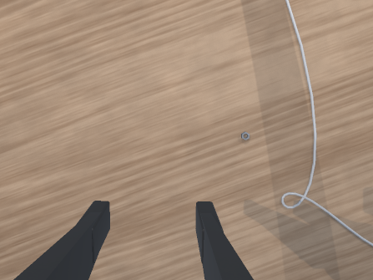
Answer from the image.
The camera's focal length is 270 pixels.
What distance is the nut at (247,133) from the camera at?
a: 0.131 m
b: 0.596 m
c: 0.360 m
d: 0.217 m
-> c
Quick one: depth of point (120,0)?
a: 0.182 m
b: 0.330 m
-> b
Is distance camera to point (307,15) smaller than 0.1 m?
a: No
b: Yes
-> a
How far apart, point to point, are point (269,148) and the nut at (247,133)?
a: 0.039 m
b: 0.022 m
-> a
